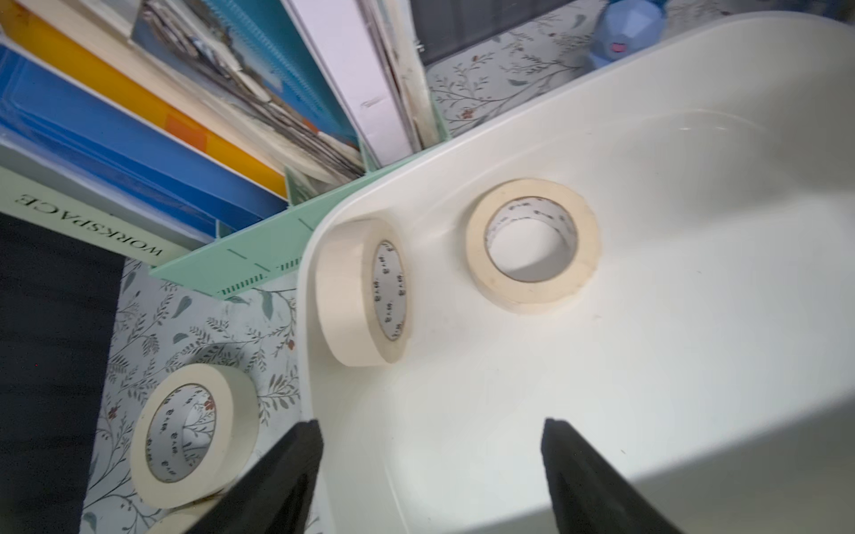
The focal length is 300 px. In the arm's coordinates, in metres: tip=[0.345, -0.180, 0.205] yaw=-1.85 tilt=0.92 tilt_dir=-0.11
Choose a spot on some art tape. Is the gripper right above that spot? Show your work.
Art tape: at (360, 273)
Spot straight below the gripper: (475, 421)
Error right in the image ≈ -0.063 m
Error up in the image ≈ 0.090 m
Image right, in the arm's axes = (cos(yaw), sin(yaw)) = (cos(-1.85), sin(-1.85)) = (-0.276, -0.961)
Image up, in the arm's axes = (-sin(yaw), cos(yaw)) = (0.961, -0.276)
Move = error right * image right + error up * image up = -0.063 * (-0.276, -0.961) + 0.090 * (0.961, -0.276) = (0.104, 0.036) m
New position = tip + move = (0.345, -0.180) + (0.104, 0.036) = (0.449, -0.144) m
Distance to move = sqrt(0.104^2 + 0.036^2) = 0.110 m
Lined up (within 0.02 m)? 0.110 >= 0.02, so no
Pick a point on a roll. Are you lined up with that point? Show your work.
Roll: at (197, 423)
Spot straight below the gripper: (475, 421)
Error right in the image ≈ -0.301 m
Error up in the image ≈ -0.002 m
Image right, in the arm's axes = (cos(yaw), sin(yaw)) = (cos(-1.85), sin(-1.85)) = (-0.276, -0.961)
Image up, in the arm's axes = (-sin(yaw), cos(yaw)) = (0.961, -0.276)
Move = error right * image right + error up * image up = -0.301 * (-0.276, -0.961) + (-0.002) * (0.961, -0.276) = (0.081, 0.290) m
New position = tip + move = (0.345, -0.180) + (0.081, 0.290) = (0.426, 0.110) m
Distance to move = sqrt(0.081^2 + 0.290^2) = 0.301 m
Lined up (within 0.02 m)? 0.301 >= 0.02, so no
